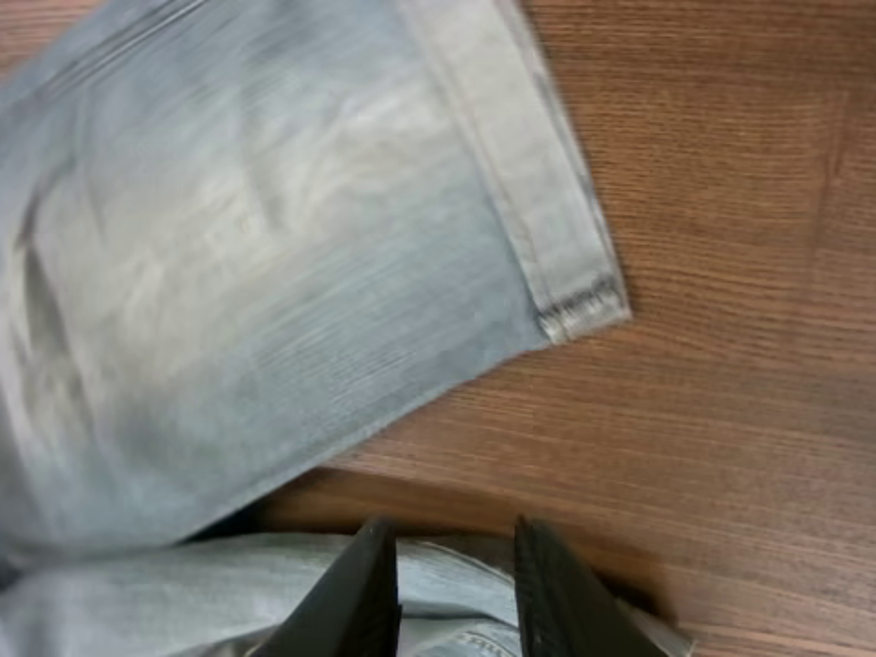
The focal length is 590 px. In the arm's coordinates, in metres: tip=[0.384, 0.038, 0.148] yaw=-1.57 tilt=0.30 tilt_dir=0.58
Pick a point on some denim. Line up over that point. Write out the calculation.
Denim: at (249, 221)
Going straight down, the gripper lands at: (533, 343)
Gap right in the image ~ -0.126 m
Gap up in the image ~ 0.050 m
Image right, in the arm's axes = (cos(yaw), sin(yaw)) = (cos(-1.57), sin(-1.57)) = (0.001, -1.000)
Image up, in the arm's axes = (-sin(yaw), cos(yaw)) = (1.000, 0.001)
Move = gap right * image right + gap up * image up = -0.126 * (0.001, -1.000) + 0.050 * (1.000, 0.001) = (0.050, 0.126) m
Goal = tip + move = (0.384, 0.038) + (0.050, 0.126) = (0.434, 0.164) m
Length of the move = sqrt(0.050**2 + 0.126**2) = 0.136 m
Lined up before moving (within 0.02 m)? 0.136 >= 0.02, so no
